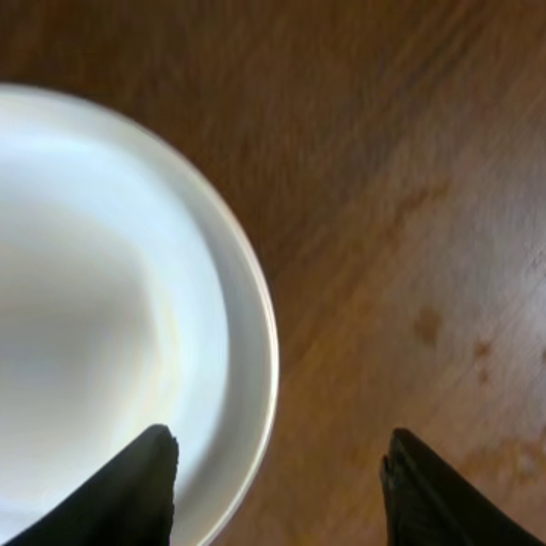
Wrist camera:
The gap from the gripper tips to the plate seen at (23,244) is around 14.5 cm.
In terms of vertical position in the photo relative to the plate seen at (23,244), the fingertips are further down.
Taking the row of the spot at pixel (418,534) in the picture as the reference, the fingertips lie above it.
